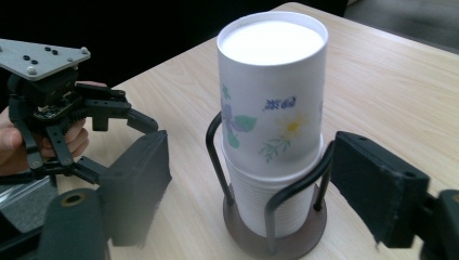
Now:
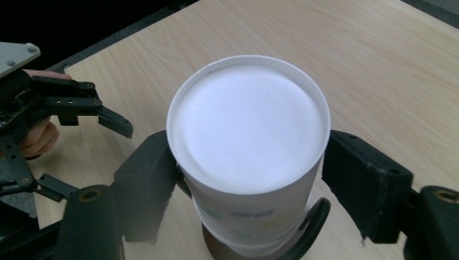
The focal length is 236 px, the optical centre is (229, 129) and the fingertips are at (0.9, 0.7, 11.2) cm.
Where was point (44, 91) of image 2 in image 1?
[85, 95]
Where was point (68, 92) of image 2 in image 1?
[103, 97]
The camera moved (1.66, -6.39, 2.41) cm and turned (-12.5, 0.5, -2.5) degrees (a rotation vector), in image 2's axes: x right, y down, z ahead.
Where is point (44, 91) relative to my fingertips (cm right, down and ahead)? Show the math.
Match in image 1: (85, 95)
Lens distortion: small
Without the rotation = (85, 95) rotated by (12.5, -0.5, 2.5) degrees = (76, 33)
Parallax in y = 33 − 91 = -58 px
Pixels from centre = 33 − 129 = -96 px
Depth = (focal length × move down − pixels from centre × move ahead) ÷ parallax = (236 × (-6.39) − (-96) × 2.41) ÷ (-58) = (-1508.04 − (-231.36)) ÷ (-58) = -1276.68 ÷ (-58) = 22.0 cm
Right of the camera = (x − centre x) × depth ÷ focal length = (44 − 229) × 22.0 ÷ 236 = -17.2 cm
Down from the camera = (y − centre y) × depth ÷ focal length = (91 − 129) × 22.0 ÷ 236 = -3.5 cm
Offset = (right, down, depth) − fingertips = (-17.2, -3.5, 22.0) − (0.9, 0.7, 11.2) = (-18.1, -4.2, 10.8) cm
Between the fingers? no
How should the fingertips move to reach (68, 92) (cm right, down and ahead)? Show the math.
Match in image 1: (103, 97)
Lens distortion: small
Without the rotation = (103, 97) rotated by (12.5, -0.5, 2.5) degrees = (96, 36)
Parallax in y = 36 − 92 = -56 px
Pixels from centre = 36 − 129 = -93 px
Depth = (focal length × move down − pixels from centre × move ahead) ÷ parallax = (236 × (-6.39) − (-93) × 2.41) ÷ (-56) = (-1508.04 − (-224.13)) ÷ (-56) = -1283.91 ÷ (-56) = 22.9 cm
Right of the camera = (x − centre x) × depth ÷ focal length = (68 − 229) × 22.9 ÷ 236 = -15.6 cm
Down from the camera = (y − centre y) × depth ÷ focal length = (92 − 129) × 22.9 ÷ 236 = -3.6 cm
Offset = (right, down, depth) − fingertips = (-15.6, -3.6, 22.9) − (0.9, 0.7, 11.2) = (-16.5, -4.3, 11.7) cm
Between the fingers? no
